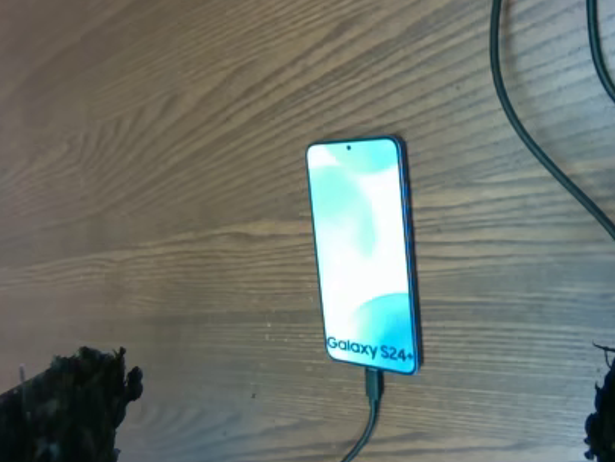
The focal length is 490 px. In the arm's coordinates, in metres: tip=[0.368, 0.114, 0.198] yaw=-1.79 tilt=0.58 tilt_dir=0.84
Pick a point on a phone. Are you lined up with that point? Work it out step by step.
Phone: at (357, 167)
Going straight down, the gripper lands at: (554, 208)
Gap right in the picture ≈ -0.124 m
Gap up in the picture ≈ 0.017 m
Picture right, in the arm's axes = (cos(yaw), sin(yaw)) = (cos(-1.79), sin(-1.79)) = (-0.217, -0.976)
Picture up, in the arm's axes = (-sin(yaw), cos(yaw)) = (0.976, -0.217)
Move = gap right · picture right + gap up · picture up = -0.124 · (-0.217, -0.976) + 0.017 · (0.976, -0.217) = (0.043, 0.117) m
Goal = tip + move = (0.368, 0.114) + (0.043, 0.117) = (0.411, 0.231) m
Distance to move = √(0.043² + 0.117²) = 0.125 m
Lined up (within 0.02 m)? 0.125 ≥ 0.02, so no
